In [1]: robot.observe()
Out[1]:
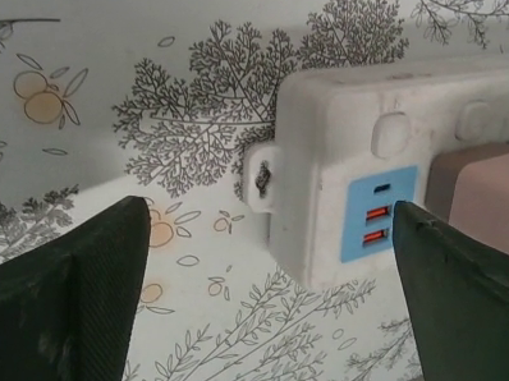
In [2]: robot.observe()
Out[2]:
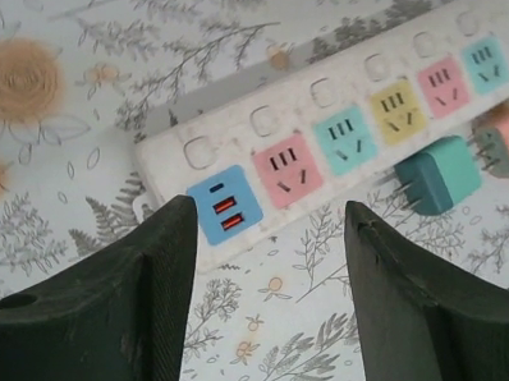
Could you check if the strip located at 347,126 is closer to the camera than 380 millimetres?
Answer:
yes
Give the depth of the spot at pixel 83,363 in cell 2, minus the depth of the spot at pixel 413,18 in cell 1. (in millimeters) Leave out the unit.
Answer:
-131
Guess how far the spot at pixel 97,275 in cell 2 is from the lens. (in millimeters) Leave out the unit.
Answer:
89
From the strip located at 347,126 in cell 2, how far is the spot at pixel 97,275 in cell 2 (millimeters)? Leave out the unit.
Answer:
231
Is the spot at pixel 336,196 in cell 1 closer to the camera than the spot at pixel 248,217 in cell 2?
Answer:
yes
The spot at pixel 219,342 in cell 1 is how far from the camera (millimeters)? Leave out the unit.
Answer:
216
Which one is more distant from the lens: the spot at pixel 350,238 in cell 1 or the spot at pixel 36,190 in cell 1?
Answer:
spot at pixel 350,238 in cell 1
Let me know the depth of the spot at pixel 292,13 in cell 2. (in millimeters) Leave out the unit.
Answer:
321
